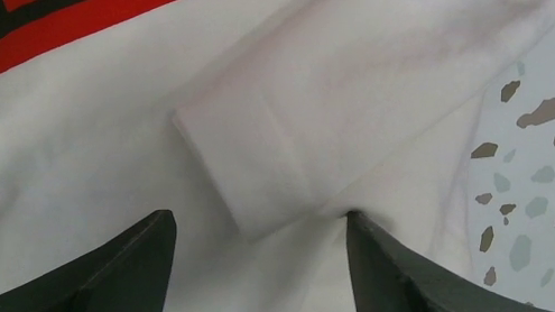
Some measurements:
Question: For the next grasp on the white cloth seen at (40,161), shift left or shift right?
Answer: left

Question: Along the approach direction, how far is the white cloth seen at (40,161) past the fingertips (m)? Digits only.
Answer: 0.013

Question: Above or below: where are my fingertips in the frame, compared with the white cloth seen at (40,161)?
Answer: below

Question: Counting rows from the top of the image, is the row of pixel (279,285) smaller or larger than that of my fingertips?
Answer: larger

